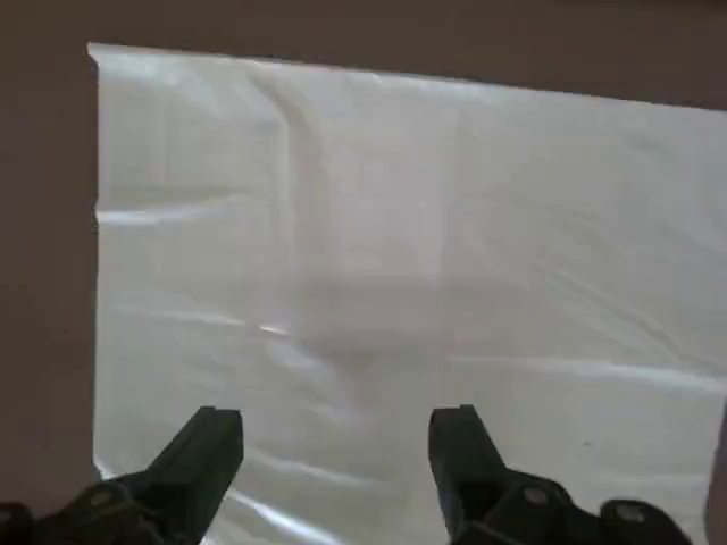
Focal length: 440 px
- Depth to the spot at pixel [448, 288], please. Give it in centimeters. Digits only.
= 60.5
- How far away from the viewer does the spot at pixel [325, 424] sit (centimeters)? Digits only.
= 62.6
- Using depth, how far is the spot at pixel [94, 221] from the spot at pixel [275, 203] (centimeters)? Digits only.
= 24.0
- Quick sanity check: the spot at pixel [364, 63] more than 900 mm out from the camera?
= nope
